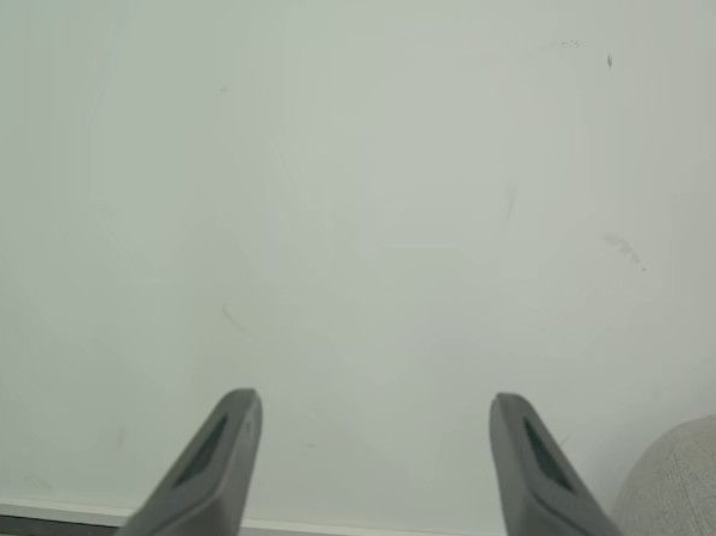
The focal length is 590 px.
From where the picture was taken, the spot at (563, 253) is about 21.8 in away.
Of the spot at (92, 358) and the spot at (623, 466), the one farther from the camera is the spot at (92, 358).
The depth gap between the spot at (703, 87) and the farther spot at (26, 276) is 9.3 in.
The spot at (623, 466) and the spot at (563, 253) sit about 9.9 in from each other.
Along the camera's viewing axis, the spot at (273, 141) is 23.4 in out.
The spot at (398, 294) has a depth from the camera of 24.0 in.
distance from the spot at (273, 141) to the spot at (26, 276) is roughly 14.5 in
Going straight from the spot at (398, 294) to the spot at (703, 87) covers 12.9 in.
